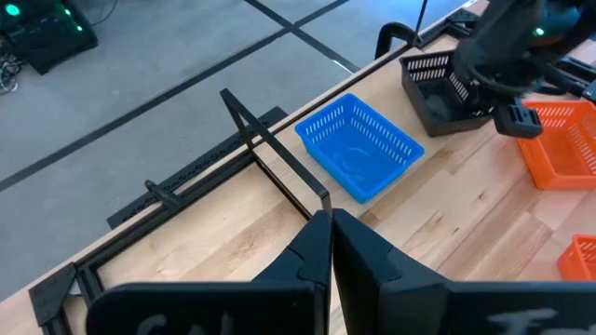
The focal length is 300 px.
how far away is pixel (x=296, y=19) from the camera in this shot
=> approximately 2338 mm
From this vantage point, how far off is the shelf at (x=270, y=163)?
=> approximately 489 mm
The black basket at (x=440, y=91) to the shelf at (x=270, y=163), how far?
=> approximately 367 mm
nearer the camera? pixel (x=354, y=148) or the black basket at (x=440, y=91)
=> pixel (x=354, y=148)
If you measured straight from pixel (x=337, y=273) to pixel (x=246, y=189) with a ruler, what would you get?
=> approximately 432 mm
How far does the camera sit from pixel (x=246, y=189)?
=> approximately 512 mm
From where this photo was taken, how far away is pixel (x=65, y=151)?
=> approximately 1759 mm
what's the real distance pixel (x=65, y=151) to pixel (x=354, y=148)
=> approximately 1942 mm
